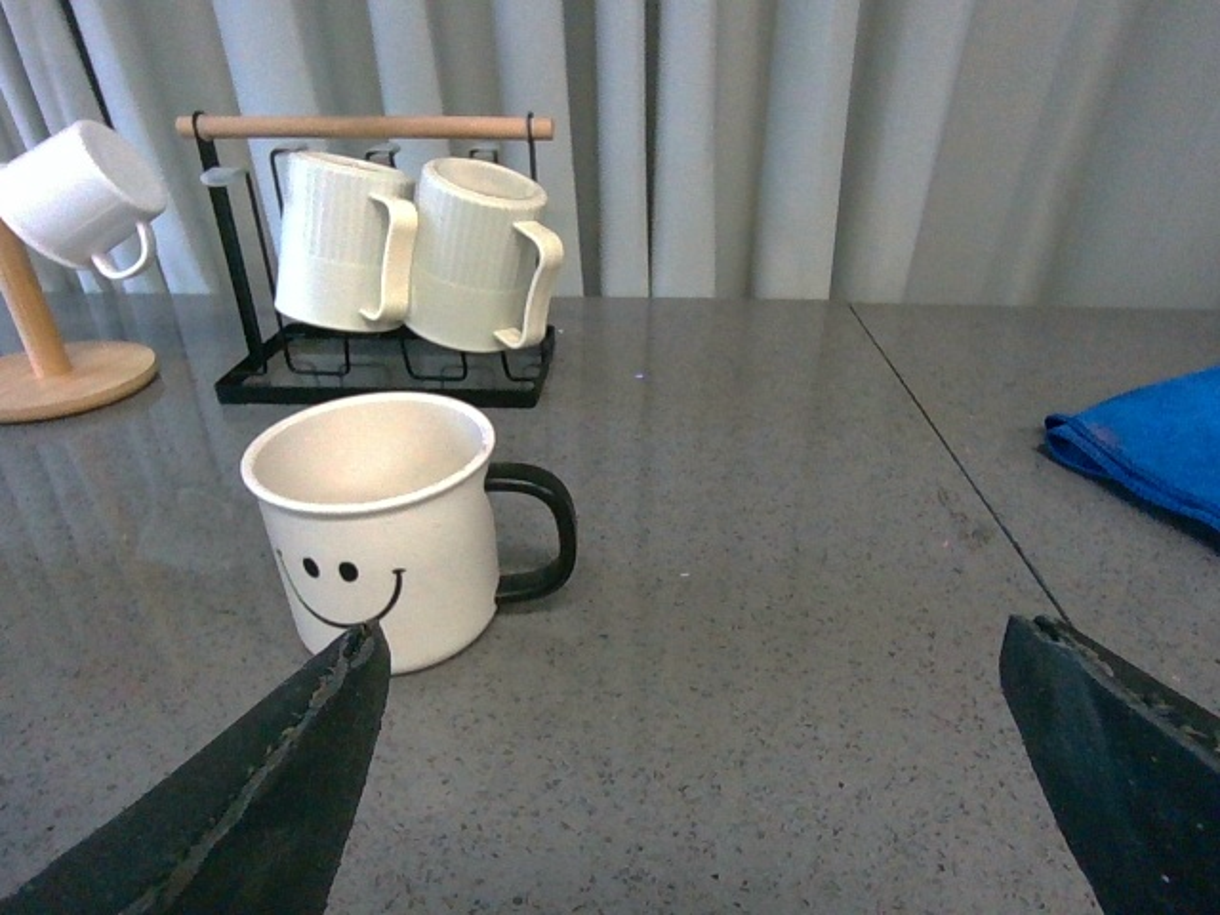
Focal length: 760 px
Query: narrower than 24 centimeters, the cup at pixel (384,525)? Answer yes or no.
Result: Yes.
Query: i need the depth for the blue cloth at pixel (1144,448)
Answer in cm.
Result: About 42.2 centimeters.
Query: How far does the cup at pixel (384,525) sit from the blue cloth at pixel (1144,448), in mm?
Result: About 411 millimeters.
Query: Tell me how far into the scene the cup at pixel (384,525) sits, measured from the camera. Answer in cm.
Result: About 26.5 centimeters.
